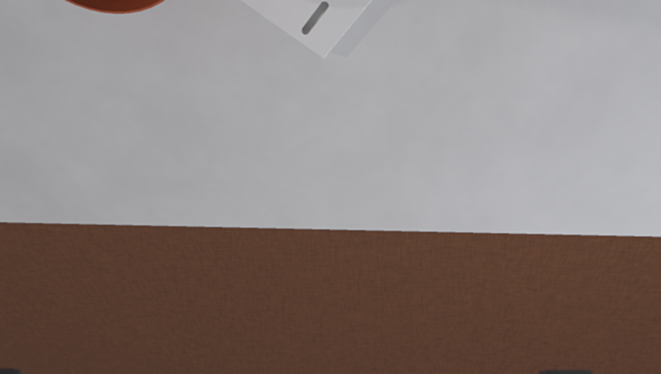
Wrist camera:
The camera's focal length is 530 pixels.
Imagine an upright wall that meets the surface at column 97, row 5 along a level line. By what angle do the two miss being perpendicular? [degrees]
89 deg
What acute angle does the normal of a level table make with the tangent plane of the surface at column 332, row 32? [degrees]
90 deg
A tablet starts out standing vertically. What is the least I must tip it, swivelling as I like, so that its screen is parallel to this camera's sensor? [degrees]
48 deg
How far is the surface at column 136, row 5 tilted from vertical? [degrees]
1 deg
